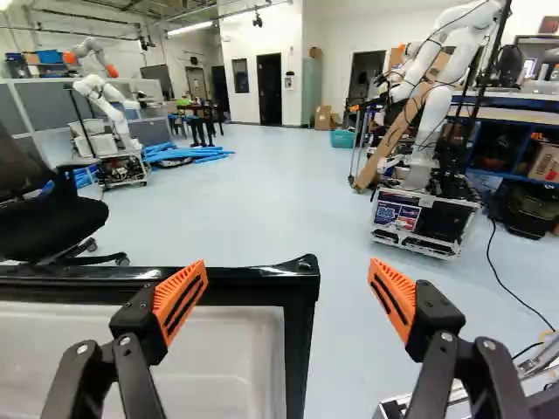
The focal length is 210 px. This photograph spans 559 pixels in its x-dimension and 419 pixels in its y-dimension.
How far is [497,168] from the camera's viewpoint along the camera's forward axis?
1.741m

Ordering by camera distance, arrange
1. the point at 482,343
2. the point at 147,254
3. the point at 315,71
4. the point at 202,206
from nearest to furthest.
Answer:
the point at 482,343 → the point at 147,254 → the point at 202,206 → the point at 315,71

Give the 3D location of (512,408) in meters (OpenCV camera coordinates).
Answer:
(0.086, 0.073, 0.073)

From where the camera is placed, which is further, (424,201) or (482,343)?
(424,201)

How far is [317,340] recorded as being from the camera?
3.041ft

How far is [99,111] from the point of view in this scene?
2.438 meters

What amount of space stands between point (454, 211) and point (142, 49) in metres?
8.996

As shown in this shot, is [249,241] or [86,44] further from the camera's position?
[86,44]

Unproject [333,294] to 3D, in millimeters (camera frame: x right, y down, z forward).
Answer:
(250, 424, 1144)

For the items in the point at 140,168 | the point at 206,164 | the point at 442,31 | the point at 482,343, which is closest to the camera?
the point at 482,343

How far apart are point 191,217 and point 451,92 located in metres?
2.044

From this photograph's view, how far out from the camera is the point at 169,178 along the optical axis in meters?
2.821

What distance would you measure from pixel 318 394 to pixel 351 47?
7.581 m

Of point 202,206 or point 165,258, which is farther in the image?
point 202,206

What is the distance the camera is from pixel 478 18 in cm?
96.1

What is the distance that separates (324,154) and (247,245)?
9.568ft

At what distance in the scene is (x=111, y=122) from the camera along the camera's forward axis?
239.1 cm

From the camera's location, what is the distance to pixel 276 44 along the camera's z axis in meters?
6.137

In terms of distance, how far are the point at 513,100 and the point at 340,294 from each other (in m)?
1.836

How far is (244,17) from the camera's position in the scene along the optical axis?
6169 mm

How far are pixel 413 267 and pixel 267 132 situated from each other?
234.35 inches

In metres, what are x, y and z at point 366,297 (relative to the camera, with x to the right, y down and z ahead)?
(0.427, 0.432, 1.127)

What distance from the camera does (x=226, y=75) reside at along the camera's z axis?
7.086m
